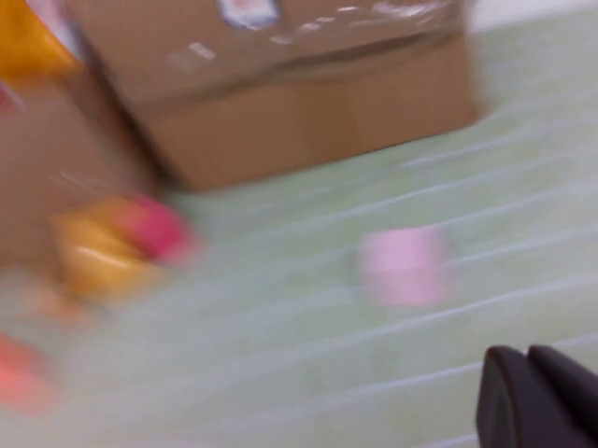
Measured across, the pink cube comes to 5.5 cm.
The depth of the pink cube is 33.4 cm.
